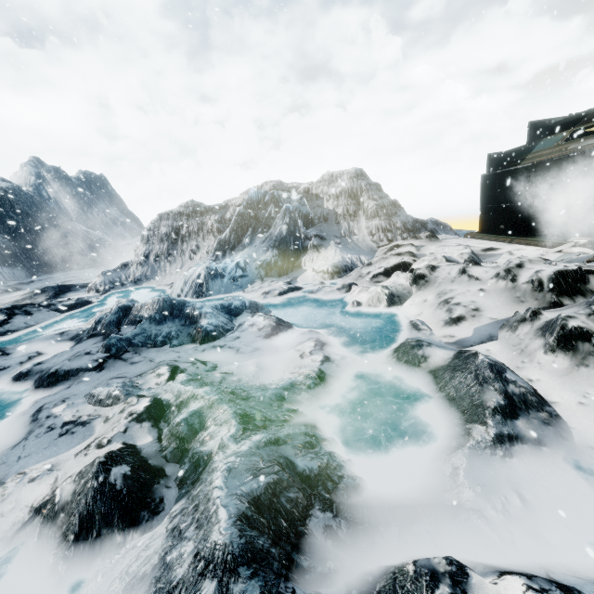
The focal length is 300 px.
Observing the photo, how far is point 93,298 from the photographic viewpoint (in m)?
16.6

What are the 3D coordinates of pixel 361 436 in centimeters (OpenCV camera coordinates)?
(96, 208, 442)

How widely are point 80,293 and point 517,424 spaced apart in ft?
73.9

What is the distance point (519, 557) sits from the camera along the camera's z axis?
105 inches

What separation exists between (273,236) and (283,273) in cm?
294

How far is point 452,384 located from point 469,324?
2.50 m

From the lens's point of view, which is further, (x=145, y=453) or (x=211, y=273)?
(x=211, y=273)

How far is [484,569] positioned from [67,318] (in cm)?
1631

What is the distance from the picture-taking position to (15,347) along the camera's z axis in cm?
966

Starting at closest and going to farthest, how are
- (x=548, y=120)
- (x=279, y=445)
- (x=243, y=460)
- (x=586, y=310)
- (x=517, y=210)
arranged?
(x=243, y=460) < (x=279, y=445) < (x=586, y=310) < (x=517, y=210) < (x=548, y=120)

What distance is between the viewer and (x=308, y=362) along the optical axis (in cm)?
610

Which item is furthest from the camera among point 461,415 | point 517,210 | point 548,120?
point 548,120

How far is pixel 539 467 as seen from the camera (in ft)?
10.9

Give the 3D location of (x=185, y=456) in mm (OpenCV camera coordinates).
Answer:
(-1453, 2067, 3857)

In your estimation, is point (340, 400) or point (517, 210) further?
point (517, 210)

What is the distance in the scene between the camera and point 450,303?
23.9 ft

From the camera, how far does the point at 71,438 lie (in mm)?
4570

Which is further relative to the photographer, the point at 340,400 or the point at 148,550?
the point at 340,400

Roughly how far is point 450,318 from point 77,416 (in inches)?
298

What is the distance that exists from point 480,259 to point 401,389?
6.84m

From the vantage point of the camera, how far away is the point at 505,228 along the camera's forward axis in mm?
13023

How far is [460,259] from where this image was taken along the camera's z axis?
980 cm

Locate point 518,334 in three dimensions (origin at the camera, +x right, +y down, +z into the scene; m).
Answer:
(4.17, 0.71, 5.59)
